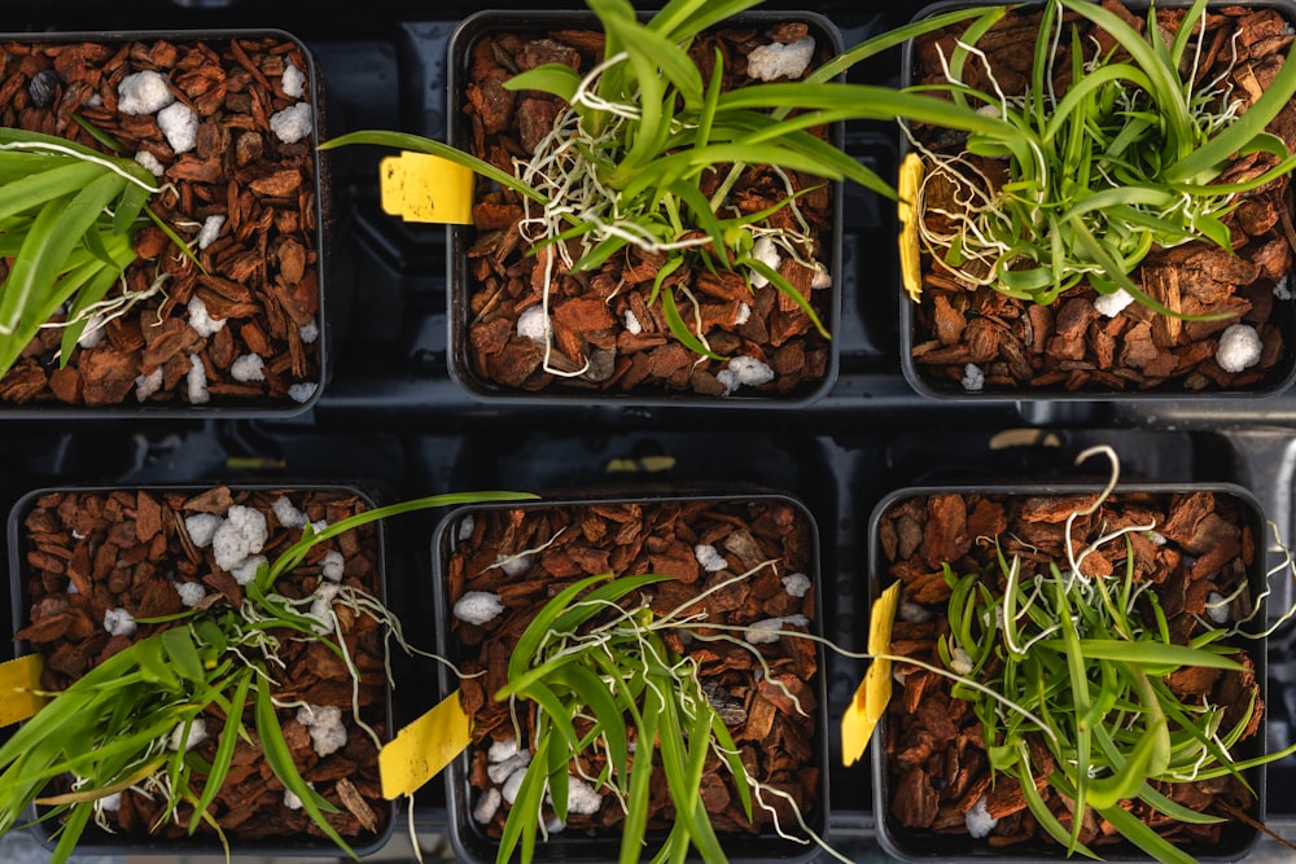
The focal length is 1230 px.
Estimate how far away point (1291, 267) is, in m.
0.249
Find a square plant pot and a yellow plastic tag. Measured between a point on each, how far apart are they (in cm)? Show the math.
Square plant pot: pixel (624, 284), depth ≈ 24.7 cm
Yellow plastic tag: pixel (871, 682), depth ≈ 24.1 cm
Difference in the image plane ≈ 9.3 cm
Depth difference = 24.7 - 24.1 = 0.6 cm
Straight-line distance = √(difference in the image plane² + depth difference²) = √(9.3² + 0.6²) = 9.3 cm
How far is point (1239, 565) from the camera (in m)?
0.257
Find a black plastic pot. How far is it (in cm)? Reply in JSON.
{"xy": [467, 235], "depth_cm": 25.0}
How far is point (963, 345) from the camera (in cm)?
25.2
